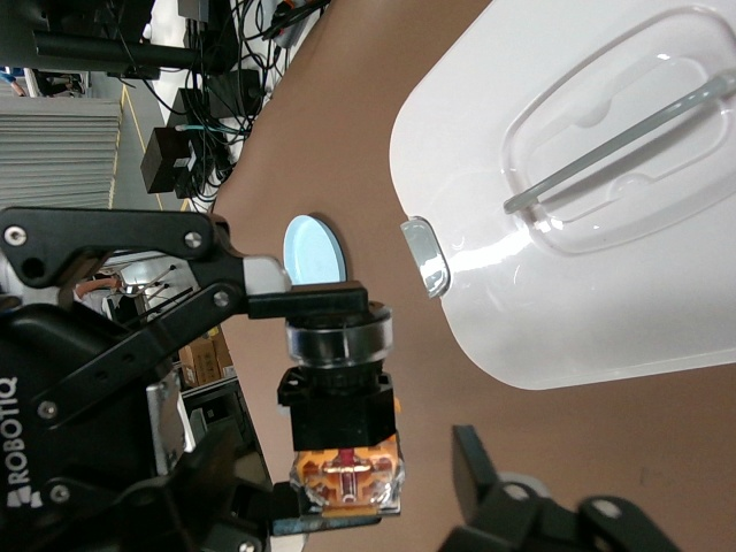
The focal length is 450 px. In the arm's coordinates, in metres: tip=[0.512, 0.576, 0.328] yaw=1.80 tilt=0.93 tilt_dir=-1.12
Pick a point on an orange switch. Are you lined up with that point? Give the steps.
Orange switch: at (340, 397)
Spot straight below the gripper: (341, 439)
Error right in the picture ≈ 0.002 m
Error up in the picture ≈ 0.018 m
Picture right, in the arm's axes = (cos(yaw), sin(yaw)) = (cos(1.80), sin(1.80)) = (-0.227, 0.974)
Picture up, in the arm's axes = (-sin(yaw), cos(yaw)) = (-0.974, -0.227)
Move = error right × picture right + error up × picture up = 0.002 × (-0.227, 0.974) + 0.018 × (-0.974, -0.227) = (-0.018, -0.002) m
New position = tip + move = (0.512, 0.576) + (-0.018, -0.002) = (0.494, 0.574) m
Length of the move = √((-0.018)² + (-0.002)²) = 0.018 m
Lined up (within 0.02 m)? 0.018 < 0.02, so yes
